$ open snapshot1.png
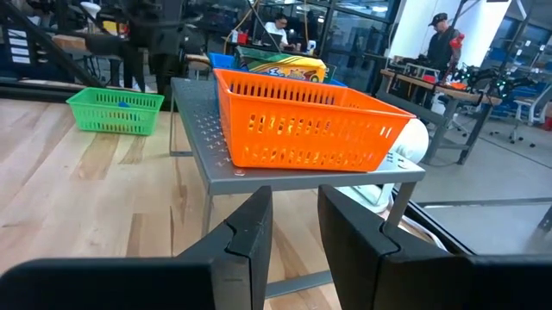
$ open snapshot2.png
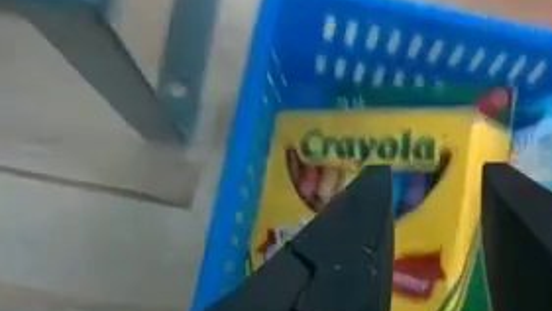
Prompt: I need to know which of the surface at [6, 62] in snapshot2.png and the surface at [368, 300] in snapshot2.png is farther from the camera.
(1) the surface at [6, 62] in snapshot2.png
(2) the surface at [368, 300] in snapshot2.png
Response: 1

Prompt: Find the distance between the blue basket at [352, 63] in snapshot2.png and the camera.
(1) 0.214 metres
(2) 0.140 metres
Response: 1

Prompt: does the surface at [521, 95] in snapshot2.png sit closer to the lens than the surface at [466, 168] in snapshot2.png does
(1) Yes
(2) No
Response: 2

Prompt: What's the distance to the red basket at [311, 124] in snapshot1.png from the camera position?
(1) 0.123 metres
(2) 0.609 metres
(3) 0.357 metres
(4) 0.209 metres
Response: 4

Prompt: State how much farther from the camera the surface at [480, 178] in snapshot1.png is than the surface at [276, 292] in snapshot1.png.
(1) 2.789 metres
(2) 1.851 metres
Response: 1

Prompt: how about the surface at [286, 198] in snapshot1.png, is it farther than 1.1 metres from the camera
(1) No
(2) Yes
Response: 1

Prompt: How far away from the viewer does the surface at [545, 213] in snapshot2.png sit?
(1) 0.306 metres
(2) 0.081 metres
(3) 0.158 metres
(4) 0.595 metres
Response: 2

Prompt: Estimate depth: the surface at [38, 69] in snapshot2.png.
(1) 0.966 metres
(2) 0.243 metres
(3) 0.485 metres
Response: 2

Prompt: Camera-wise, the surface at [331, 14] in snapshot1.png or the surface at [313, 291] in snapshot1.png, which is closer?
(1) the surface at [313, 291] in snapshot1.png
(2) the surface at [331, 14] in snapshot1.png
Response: 1

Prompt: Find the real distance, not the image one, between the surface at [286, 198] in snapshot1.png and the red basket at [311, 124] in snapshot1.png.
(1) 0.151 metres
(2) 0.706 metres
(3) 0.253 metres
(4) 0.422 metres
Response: 3

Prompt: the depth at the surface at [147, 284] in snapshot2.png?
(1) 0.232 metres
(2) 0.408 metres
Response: 1

